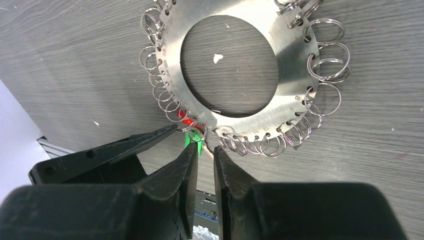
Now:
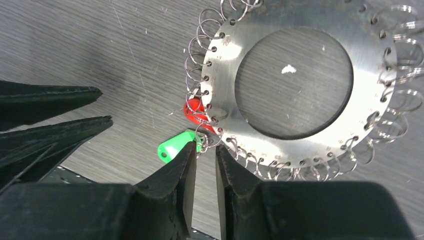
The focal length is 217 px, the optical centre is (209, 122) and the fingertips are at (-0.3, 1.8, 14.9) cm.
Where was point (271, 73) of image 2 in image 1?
[209, 67]
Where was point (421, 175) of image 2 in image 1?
out of view
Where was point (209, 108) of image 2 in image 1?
[187, 113]
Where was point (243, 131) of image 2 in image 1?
[219, 120]
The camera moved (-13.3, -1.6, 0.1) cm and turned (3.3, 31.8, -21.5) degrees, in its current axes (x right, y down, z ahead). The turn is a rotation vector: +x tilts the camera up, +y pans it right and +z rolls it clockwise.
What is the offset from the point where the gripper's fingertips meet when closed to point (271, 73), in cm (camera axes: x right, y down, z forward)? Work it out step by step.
Same point in image 1: (209, 67)
Lens distortion: small
With the camera's turn undone = (209, 67) rotated by (-3.3, -31.8, 21.5) degrees = (102, 53)
Shift in x = 102 − 271 = -169 px
Pixels from centre = 102 − 209 = -107 px
Depth = (focal length × move right − pixels from centre × move ahead) / shift = (217 × (-13.3) − (-107) × 0.1) / (-169) = (-2886.1 − (-10.7)) / (-169) = -2875.4 / (-169) = 17.0 cm
Right of the camera = (x − centre x) × depth / focal length = (271 − 209) × 17.0 / 217 = 4.9 cm
Down from the camera = (y − centre y) × depth / focal length = (73 − 122) × 17.0 / 217 = -3.8 cm
From the fingertips = (right, down, depth) − fingertips = (4.9, -3.8, 17.0) − (-0.3, 1.8, 14.9) = (5.2, -5.6, 2.1) cm
If I closed now, would that point be between the fingertips? no
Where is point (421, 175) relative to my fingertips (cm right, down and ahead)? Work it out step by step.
Same point in image 1: out of view, so can't triangulate
Estimated depth ≈ 17.4 cm
Right of the camera ≈ 17.2 cm
Down from the camera ≈ 4.3 cm
From the fingertips = (right, down, depth) − fingertips = (17.2, 4.3, 17.4) − (-0.3, 1.8, 14.9) = (17.5, 2.5, 2.5) cm
If I closed now, would that point be between the fingertips? no
